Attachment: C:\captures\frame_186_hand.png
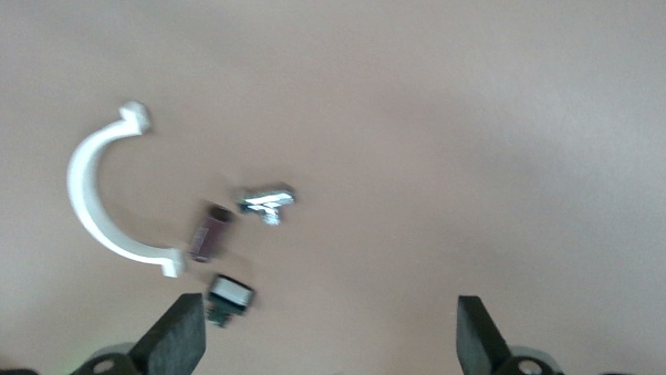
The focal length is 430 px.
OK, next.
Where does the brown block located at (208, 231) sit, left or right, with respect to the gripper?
left
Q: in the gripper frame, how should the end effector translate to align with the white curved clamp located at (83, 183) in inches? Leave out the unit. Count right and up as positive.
-11.4, 0.3
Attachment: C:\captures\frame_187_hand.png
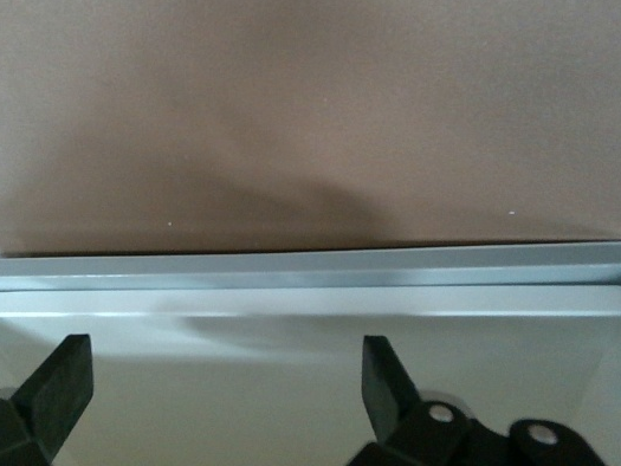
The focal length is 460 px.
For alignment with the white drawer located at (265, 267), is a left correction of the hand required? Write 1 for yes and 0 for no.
0
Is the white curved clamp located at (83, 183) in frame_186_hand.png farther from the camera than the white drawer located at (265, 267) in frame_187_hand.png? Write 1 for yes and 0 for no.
1
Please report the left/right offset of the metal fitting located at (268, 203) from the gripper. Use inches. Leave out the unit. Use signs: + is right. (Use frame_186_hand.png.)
-3.4
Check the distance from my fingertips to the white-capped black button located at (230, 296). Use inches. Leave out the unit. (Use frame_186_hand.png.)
14.5
